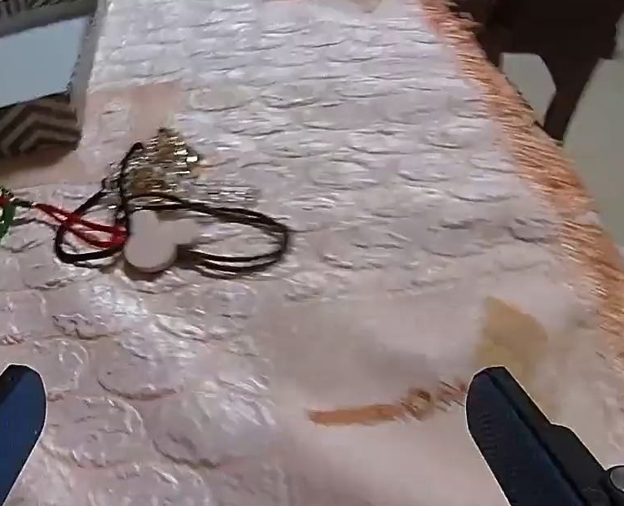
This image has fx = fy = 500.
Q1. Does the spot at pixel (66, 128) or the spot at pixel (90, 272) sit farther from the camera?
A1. the spot at pixel (66, 128)

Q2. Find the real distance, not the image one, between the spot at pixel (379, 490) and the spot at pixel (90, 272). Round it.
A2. ~16 centimeters

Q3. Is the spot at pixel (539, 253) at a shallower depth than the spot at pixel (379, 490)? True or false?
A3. false

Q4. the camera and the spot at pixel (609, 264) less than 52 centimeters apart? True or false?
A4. true

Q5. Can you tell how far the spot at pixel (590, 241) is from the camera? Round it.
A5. ~23 centimeters

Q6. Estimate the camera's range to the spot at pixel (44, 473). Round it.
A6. ~15 centimeters

